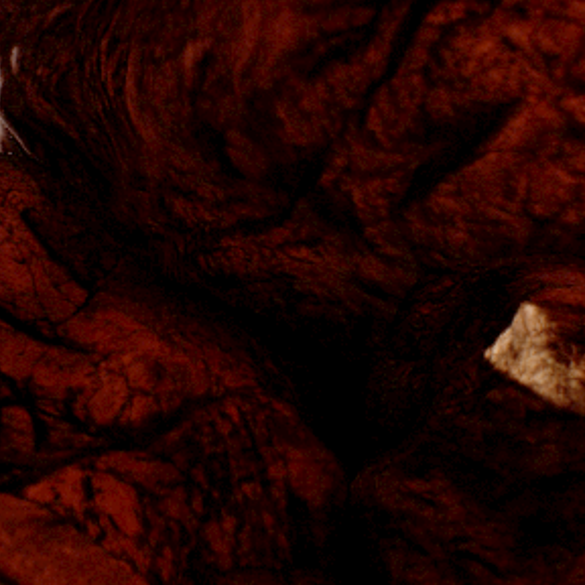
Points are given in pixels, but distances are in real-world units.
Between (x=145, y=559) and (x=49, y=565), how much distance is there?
3.49 feet

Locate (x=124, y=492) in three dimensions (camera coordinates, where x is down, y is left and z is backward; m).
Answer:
(2.15, 1.89, -7.36)

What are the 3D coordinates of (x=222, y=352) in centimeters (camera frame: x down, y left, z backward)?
(86, 115, -1025)

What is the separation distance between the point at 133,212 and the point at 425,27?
20.2 feet

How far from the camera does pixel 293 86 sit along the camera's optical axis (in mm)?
8309

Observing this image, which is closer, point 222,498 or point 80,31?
point 222,498

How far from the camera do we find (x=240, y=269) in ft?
35.6

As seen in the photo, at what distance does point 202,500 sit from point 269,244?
12.7ft

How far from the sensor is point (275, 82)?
840cm

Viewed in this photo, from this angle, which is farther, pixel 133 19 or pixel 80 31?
pixel 80 31

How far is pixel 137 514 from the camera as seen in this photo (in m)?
7.24

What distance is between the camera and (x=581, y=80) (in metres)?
6.94

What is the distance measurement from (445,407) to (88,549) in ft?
13.4

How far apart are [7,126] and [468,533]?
10312 mm

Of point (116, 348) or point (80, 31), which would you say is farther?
point (80, 31)

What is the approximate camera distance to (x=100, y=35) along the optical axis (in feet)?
32.5

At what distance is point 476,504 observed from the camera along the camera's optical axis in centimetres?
703

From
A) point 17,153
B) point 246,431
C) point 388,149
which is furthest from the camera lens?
point 17,153

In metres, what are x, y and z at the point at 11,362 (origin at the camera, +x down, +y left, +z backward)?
(0.88, 3.65, -8.15)

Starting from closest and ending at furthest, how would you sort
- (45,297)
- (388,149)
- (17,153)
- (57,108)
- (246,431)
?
(388,149)
(246,431)
(45,297)
(57,108)
(17,153)

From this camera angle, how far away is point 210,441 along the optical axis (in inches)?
345

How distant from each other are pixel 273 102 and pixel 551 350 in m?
4.50

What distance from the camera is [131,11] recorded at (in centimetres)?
937
